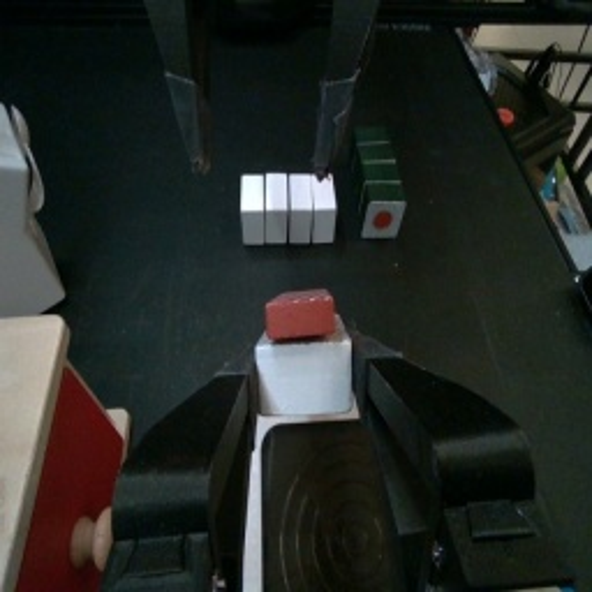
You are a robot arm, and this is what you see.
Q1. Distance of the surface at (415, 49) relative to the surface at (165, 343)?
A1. Estimated: 49.1 centimetres.

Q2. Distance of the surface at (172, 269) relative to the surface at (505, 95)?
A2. Estimated: 91.8 centimetres.

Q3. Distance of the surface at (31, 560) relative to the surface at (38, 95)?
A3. Estimated: 47.2 centimetres.

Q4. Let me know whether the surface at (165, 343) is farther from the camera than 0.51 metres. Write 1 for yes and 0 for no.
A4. 0

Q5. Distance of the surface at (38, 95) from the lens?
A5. Approximately 45.7 centimetres.

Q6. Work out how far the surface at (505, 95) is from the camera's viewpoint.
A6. I'd say 89.7 centimetres.

